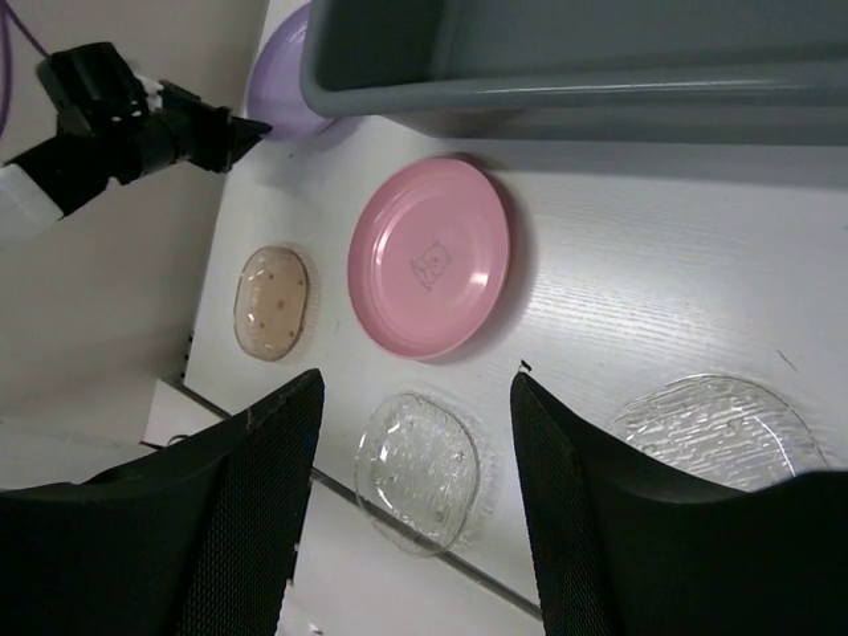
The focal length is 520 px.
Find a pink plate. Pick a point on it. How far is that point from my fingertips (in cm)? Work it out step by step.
Where the fingertips would meet: pixel (415, 381), depth ~ 14.9 cm
Pink plate: pixel (428, 259), depth ~ 52.8 cm
Forward = object depth - fingertip depth = 52.8 - 14.9 = 37.9 cm
Right of the fingertips ~ -0.1 cm
Down from the fingertips ~ -7.5 cm
Total distance = sqrt(forward**2 + right**2 + down**2) = sqrt(37.9**2 + (-0.1)**2 + (-7.5)**2) = 38.6 cm
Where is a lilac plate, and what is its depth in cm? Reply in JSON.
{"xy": [274, 100], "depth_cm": 69.4}
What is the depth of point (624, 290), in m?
0.411
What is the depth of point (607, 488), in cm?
6.8
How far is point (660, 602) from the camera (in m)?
0.056
